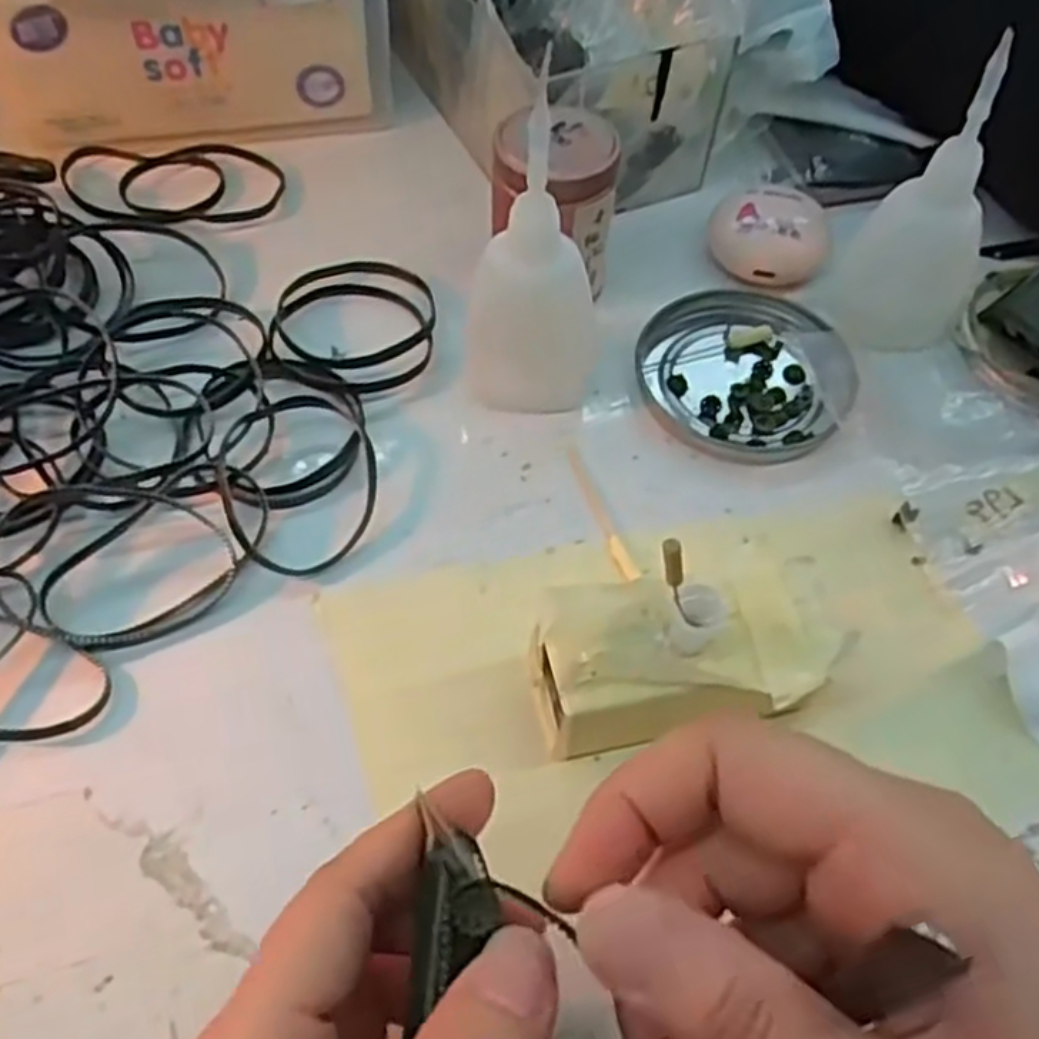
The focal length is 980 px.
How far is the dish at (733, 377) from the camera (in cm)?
36.2
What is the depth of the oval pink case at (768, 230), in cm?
39.4
